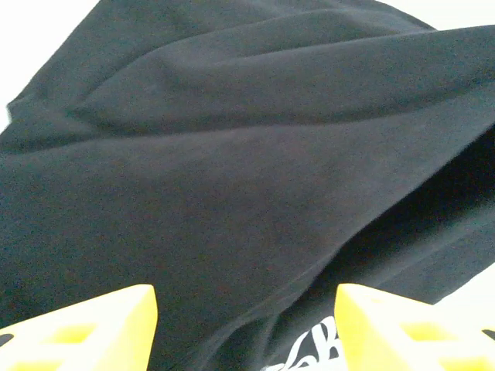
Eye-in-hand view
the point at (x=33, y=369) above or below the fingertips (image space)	below
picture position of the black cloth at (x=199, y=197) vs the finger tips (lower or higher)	higher
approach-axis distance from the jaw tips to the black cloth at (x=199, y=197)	0.092m
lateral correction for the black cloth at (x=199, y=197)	left
